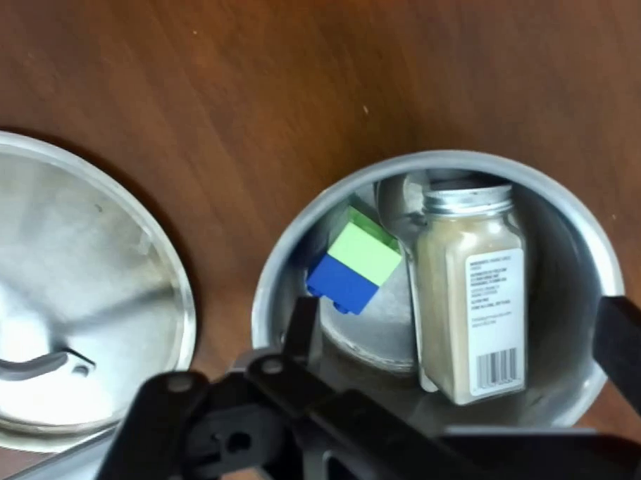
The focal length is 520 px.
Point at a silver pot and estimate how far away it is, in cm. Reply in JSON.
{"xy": [577, 275], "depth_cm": 23.5}
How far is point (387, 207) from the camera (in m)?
0.258
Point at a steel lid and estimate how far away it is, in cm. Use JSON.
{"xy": [51, 300], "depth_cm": 28.6}
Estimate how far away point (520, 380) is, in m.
0.252
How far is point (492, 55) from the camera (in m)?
0.255
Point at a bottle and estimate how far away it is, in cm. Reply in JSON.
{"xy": [470, 243], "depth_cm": 23.1}
